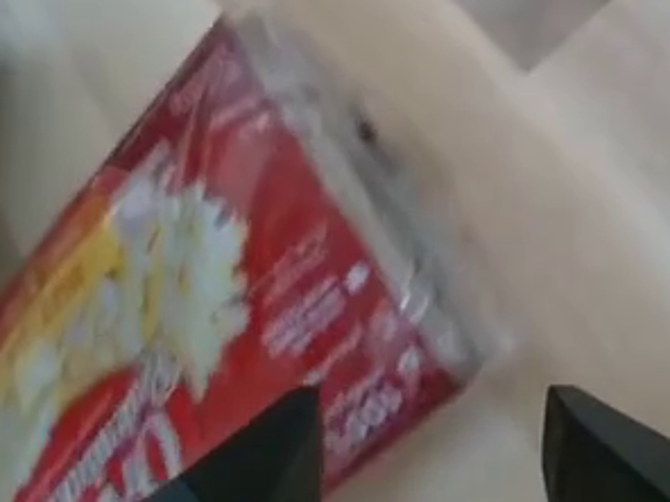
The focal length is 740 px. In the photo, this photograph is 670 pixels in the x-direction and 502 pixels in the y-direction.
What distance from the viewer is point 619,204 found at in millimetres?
137

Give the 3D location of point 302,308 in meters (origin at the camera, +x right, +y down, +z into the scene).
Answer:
(-0.006, 0.011, 0.145)

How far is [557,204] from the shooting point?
14.3cm

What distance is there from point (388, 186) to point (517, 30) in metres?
0.04

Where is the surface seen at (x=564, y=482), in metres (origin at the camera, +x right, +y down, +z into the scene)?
(0.030, 0.030, 0.093)

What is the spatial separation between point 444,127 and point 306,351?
0.06m

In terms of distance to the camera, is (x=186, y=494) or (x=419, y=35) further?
(x=419, y=35)

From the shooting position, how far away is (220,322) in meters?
0.15

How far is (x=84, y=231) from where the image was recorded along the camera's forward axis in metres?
0.18

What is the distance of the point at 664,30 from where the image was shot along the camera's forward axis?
0.14 m

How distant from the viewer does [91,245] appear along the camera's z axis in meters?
0.18

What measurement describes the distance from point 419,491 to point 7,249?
14.7 centimetres

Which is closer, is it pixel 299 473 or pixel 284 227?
pixel 299 473

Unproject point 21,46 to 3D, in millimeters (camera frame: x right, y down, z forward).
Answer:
(-100, -65, 240)

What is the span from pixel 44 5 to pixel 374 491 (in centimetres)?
18.7

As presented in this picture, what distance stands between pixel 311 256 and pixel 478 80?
5.4 centimetres

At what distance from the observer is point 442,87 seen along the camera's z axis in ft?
0.53

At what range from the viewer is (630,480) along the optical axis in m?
0.07

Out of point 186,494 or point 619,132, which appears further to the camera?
point 619,132

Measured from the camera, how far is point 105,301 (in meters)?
0.17

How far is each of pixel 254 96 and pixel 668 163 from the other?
0.09 meters
